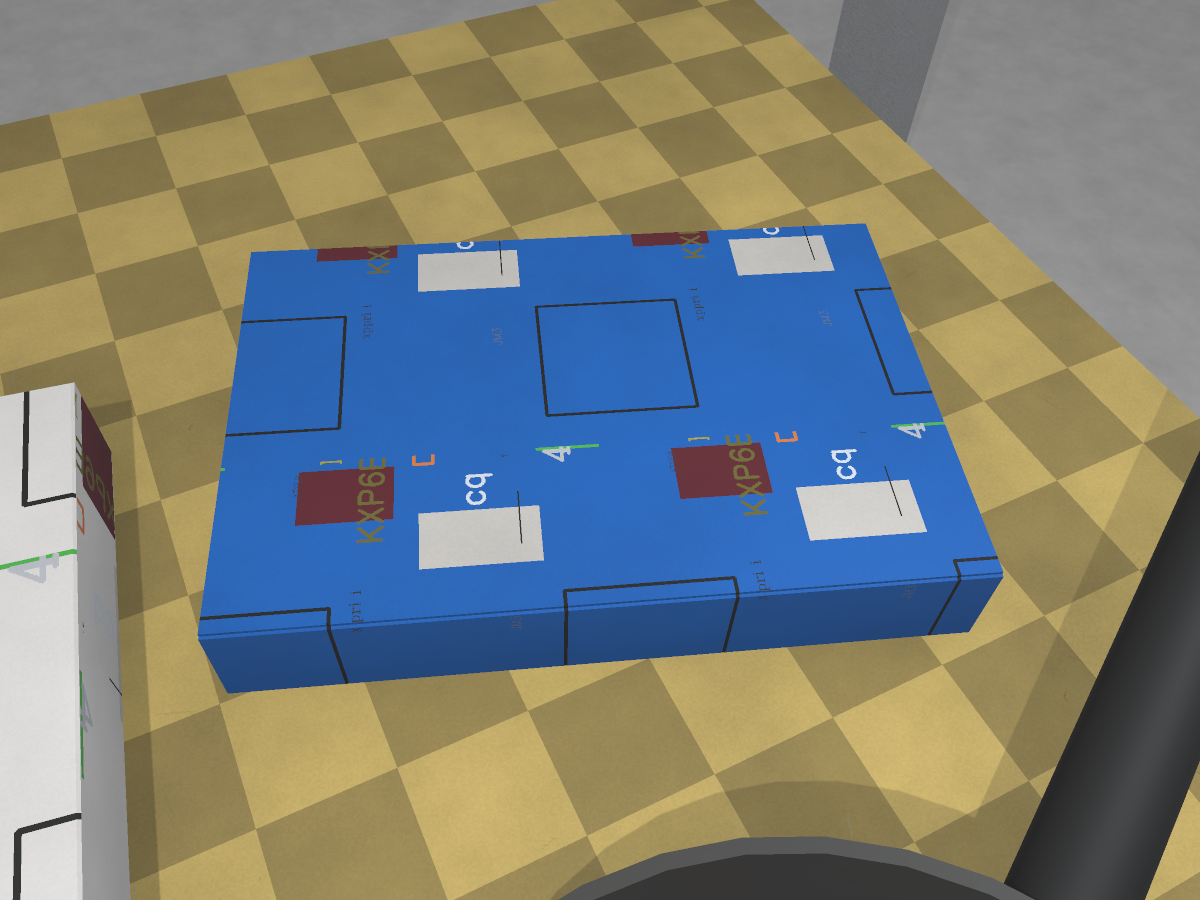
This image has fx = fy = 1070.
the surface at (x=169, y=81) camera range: 180.2 cm
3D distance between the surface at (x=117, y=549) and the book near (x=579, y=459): 14.8 cm
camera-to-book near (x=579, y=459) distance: 31.9 cm
